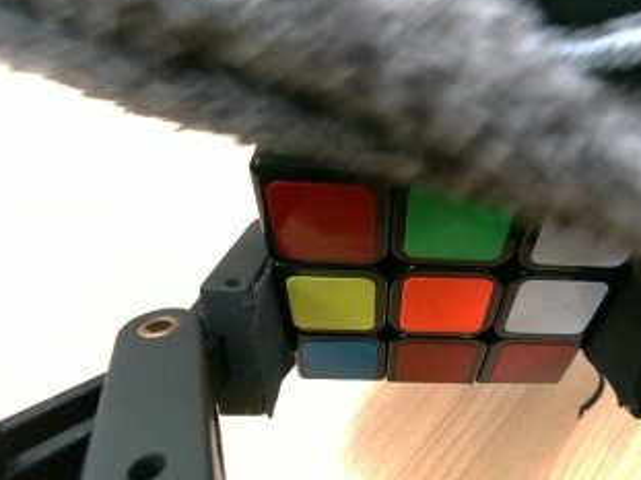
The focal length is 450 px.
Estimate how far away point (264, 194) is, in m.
0.072
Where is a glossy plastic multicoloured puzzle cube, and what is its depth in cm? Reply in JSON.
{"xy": [435, 293], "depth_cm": 8.3}
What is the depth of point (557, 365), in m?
0.096
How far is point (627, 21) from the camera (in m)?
0.055
